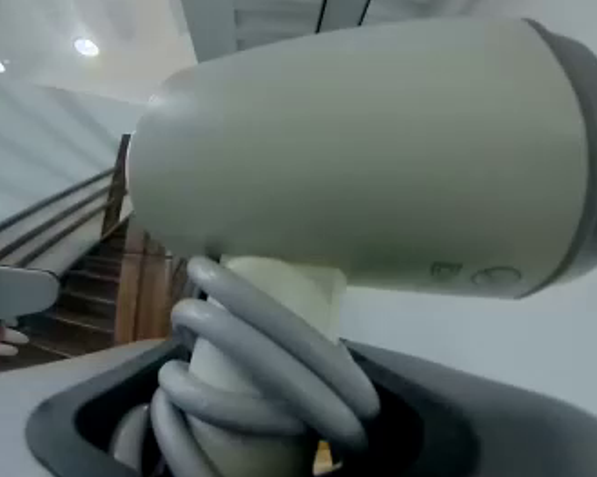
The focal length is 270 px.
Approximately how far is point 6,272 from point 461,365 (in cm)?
139.6

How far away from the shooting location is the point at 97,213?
2.481 metres

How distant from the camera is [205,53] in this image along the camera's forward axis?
148.0cm

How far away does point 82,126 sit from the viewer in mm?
2103

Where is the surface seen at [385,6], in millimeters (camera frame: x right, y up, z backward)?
(566, 1322, -1251)

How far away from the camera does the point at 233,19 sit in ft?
4.204

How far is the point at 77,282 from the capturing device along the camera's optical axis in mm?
1912

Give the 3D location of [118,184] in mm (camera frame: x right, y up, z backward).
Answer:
(-2187, 623, -2842)

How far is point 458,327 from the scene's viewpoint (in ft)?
3.765

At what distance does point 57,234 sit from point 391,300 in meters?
2.727

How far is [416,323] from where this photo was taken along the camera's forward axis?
1.483 metres

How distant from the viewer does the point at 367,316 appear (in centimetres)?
216.4

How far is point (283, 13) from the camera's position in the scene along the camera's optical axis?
1320 mm

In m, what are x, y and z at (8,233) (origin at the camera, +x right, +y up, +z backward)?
(-2.046, -0.044, -1.312)
